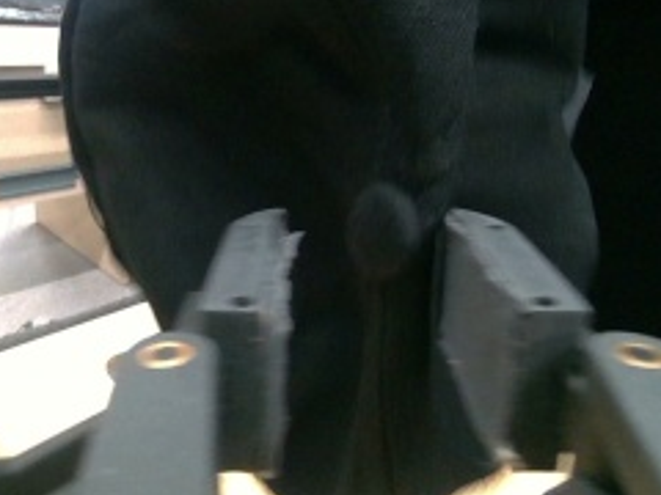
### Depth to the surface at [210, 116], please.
15.4 cm.

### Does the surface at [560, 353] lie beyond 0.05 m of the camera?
Yes.

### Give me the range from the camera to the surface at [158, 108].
15.5 cm.

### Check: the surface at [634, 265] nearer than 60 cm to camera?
No.

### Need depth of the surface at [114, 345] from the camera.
56.3 cm.

